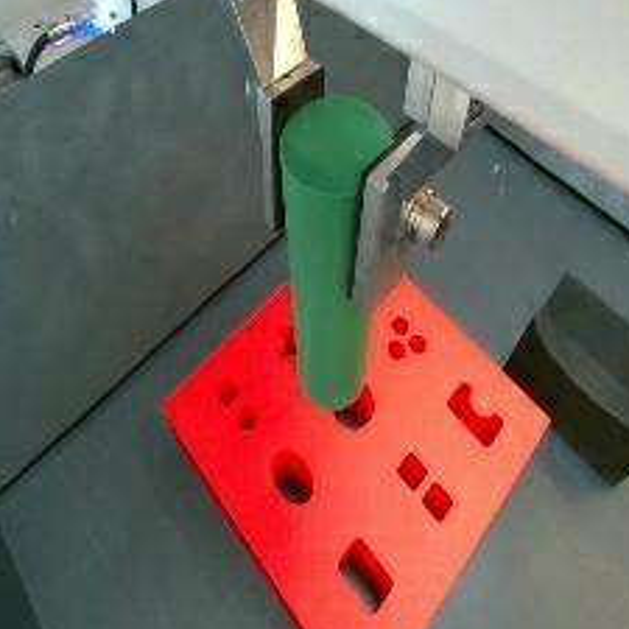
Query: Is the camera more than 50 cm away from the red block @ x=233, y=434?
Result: Nope
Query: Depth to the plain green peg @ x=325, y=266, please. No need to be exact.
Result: 13 cm
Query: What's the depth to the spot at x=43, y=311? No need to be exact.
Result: 36 cm
